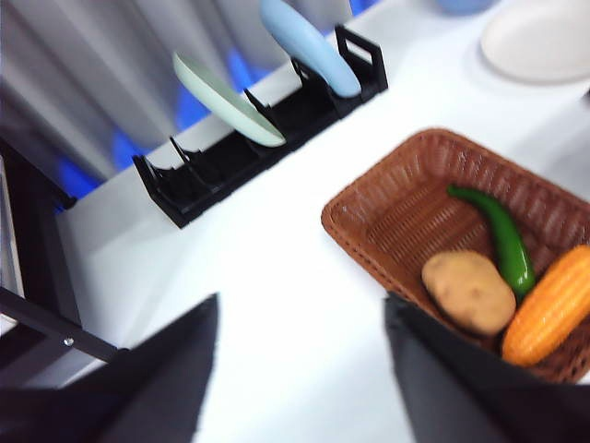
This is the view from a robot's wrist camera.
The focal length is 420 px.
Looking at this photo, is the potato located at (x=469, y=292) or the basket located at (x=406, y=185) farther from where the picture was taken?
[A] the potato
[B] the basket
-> B
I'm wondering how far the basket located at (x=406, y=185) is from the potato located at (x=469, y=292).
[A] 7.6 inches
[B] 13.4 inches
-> A
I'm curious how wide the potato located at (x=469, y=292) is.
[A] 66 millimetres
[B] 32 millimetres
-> A
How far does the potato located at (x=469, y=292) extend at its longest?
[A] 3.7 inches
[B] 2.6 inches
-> A
